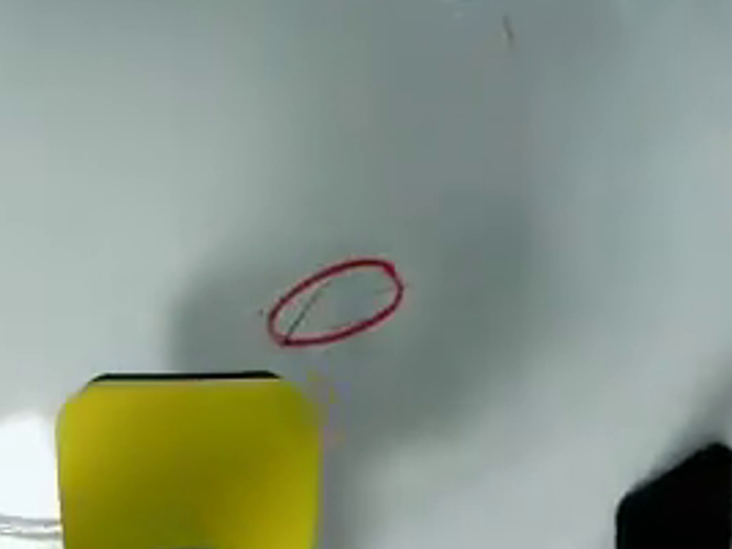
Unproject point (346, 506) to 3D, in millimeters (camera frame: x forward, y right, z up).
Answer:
(172, -3, -72)

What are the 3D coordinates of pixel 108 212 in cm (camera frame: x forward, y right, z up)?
(15.5, -7.4, 1.9)

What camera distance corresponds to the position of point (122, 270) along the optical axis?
156 millimetres

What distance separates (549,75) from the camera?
19.8 cm

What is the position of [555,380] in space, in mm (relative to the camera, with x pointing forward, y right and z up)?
(194, 68, -34)

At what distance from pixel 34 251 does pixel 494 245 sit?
0.473 ft

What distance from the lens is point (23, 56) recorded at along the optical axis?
149 millimetres

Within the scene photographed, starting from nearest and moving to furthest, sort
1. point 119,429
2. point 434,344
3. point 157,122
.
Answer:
point 119,429
point 157,122
point 434,344

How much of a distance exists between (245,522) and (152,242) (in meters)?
0.096

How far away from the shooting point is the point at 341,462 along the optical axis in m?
0.172

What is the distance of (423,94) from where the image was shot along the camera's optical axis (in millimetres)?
183

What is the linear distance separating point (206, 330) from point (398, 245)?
0.064 metres

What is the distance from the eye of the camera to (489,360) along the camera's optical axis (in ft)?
0.612

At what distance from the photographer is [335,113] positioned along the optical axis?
0.175 meters

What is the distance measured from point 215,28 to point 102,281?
0.086 m

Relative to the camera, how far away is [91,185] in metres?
0.154

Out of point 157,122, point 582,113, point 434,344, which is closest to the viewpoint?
point 157,122

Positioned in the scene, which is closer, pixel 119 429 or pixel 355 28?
pixel 119 429

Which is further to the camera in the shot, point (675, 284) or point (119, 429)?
point (675, 284)

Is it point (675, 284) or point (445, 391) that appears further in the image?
point (675, 284)

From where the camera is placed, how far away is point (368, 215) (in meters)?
0.176

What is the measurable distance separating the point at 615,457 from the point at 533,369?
0.056 metres

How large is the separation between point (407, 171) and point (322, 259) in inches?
1.55
